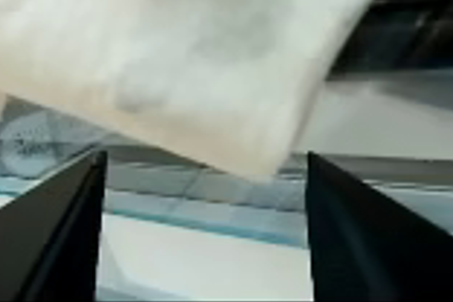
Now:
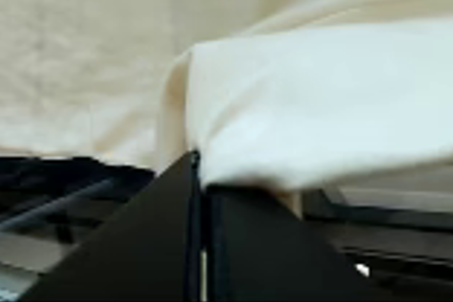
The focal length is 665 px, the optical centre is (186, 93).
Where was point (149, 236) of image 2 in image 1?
on the gripper
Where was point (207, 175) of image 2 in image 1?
moved
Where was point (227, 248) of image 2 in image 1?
on the gripper
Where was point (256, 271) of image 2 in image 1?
on the gripper
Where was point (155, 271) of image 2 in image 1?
on the gripper
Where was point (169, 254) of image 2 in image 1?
on the gripper
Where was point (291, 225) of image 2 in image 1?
on the gripper
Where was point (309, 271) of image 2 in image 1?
on the gripper
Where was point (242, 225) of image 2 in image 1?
on the gripper
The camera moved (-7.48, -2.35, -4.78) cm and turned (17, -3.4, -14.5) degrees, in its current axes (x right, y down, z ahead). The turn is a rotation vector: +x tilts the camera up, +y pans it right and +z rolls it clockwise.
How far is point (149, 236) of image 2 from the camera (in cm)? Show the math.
Match in image 1: it moves with the camera, so can't triangulate
Depth by eye ≈ 11.7 cm
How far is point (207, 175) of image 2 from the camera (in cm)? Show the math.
Match in image 1: it moved, so can't triangulate
Depth by eye ≈ 14.9 cm
